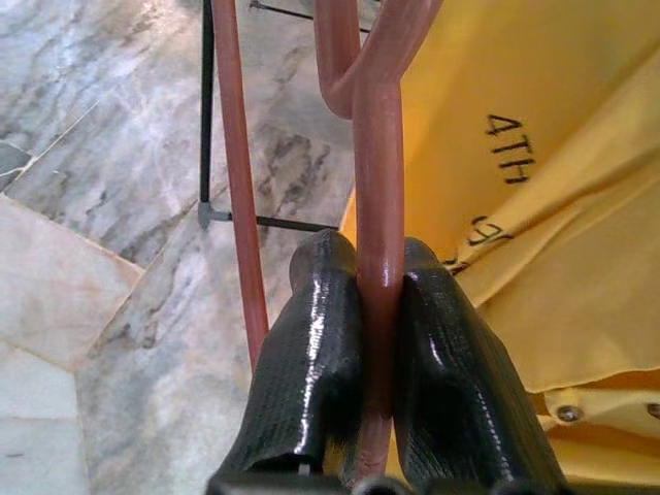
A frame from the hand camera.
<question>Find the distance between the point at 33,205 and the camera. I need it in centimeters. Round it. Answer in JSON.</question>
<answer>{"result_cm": 76}</answer>
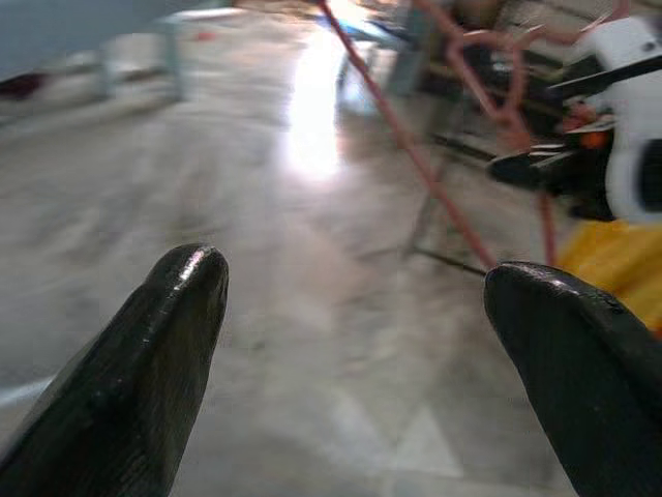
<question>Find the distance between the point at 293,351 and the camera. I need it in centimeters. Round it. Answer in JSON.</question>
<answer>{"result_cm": 95}</answer>
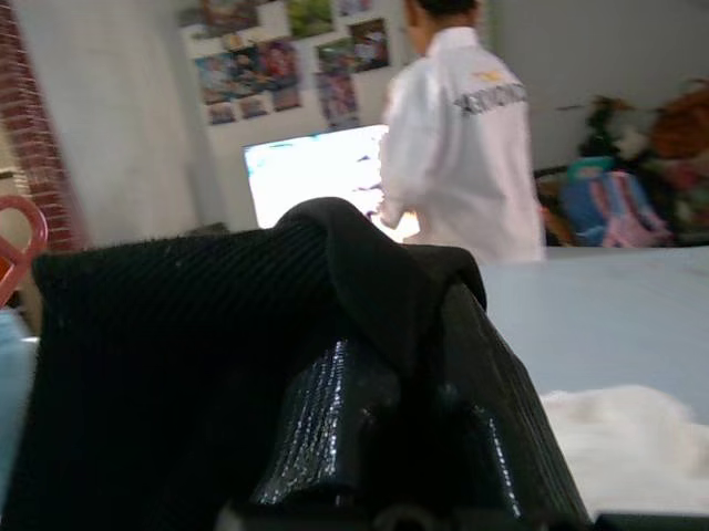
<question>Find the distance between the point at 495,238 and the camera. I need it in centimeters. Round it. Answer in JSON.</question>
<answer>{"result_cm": 106}</answer>
